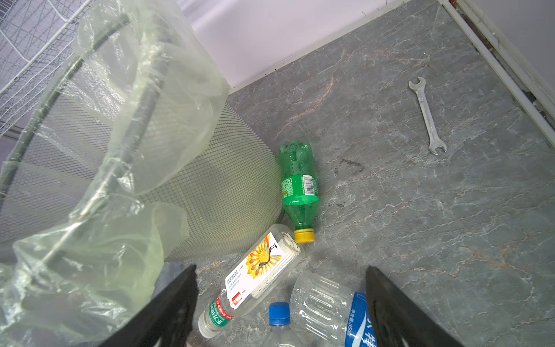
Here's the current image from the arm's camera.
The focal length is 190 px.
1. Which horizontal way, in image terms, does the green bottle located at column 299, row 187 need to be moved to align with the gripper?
Left.
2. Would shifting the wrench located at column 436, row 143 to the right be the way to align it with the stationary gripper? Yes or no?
No.
